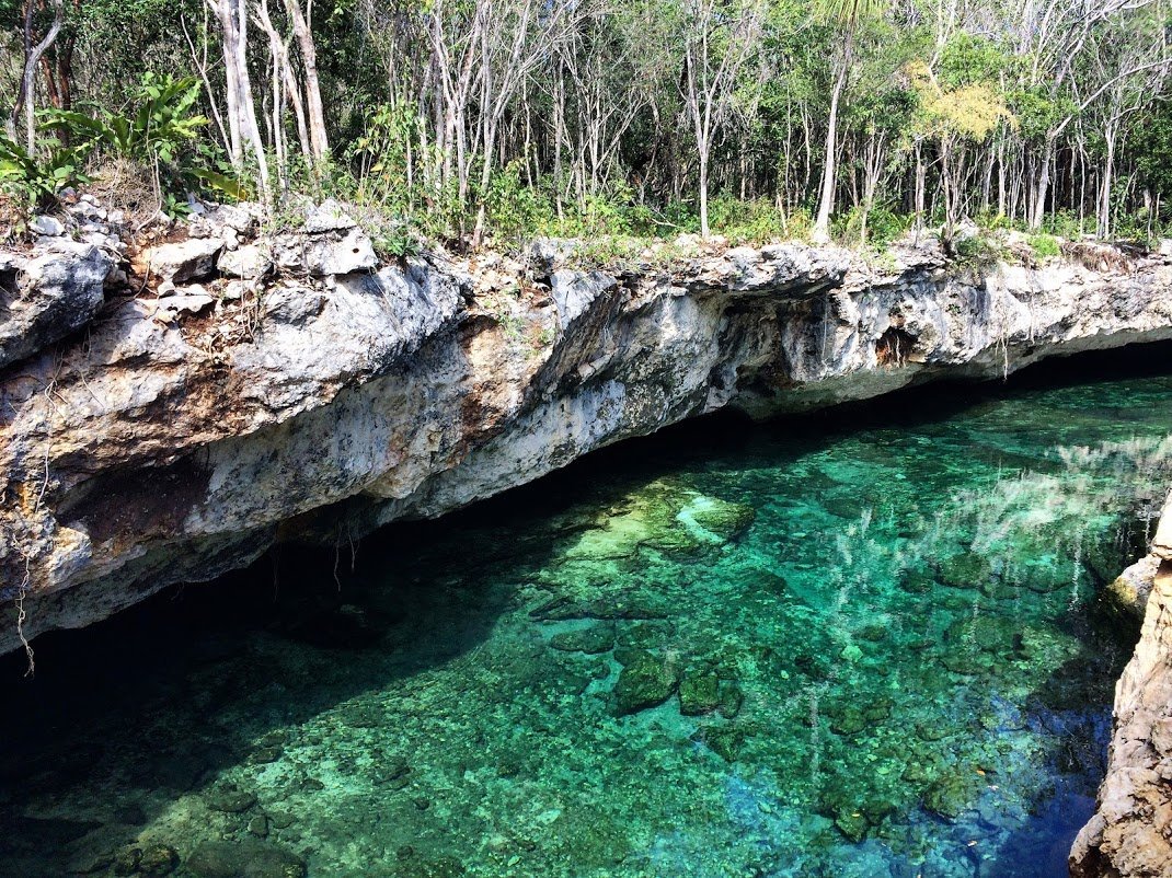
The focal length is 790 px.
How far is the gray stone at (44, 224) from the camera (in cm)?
674.4
